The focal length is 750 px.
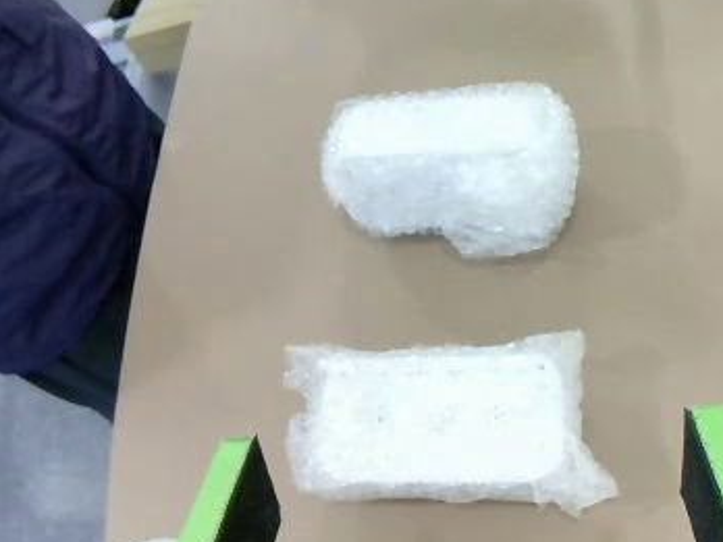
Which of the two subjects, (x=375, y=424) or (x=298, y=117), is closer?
(x=375, y=424)

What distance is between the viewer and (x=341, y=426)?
41.3 cm

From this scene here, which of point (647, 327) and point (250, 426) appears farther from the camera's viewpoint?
point (250, 426)

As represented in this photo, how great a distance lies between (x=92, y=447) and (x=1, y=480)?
0.314 metres

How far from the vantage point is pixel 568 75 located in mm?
514

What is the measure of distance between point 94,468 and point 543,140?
1.524m

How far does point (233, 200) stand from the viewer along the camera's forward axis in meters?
0.566

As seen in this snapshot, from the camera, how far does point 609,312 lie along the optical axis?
1.453 ft

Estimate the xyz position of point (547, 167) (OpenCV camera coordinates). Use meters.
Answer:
(0.102, -0.057, 0.405)

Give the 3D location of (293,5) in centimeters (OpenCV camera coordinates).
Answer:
(-6.3, -22.9, 62.7)

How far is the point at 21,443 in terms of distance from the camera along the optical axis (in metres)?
1.735

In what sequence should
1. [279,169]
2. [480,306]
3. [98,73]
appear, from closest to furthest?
[480,306]
[279,169]
[98,73]

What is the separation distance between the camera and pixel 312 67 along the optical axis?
592 mm

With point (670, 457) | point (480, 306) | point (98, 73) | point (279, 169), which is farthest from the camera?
point (98, 73)

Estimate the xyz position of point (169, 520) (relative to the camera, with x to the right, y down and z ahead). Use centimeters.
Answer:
(-13.3, 16.8, 48.5)

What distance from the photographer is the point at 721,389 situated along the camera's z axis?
40.3 cm

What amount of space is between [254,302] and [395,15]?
0.840 feet

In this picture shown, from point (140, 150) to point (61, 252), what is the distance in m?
0.143

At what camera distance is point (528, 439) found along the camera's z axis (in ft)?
1.240

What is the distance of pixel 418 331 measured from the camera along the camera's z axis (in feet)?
1.573

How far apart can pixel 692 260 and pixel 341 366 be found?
22.5 cm

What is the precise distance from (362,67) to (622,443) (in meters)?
0.342

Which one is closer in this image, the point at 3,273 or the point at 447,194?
the point at 447,194
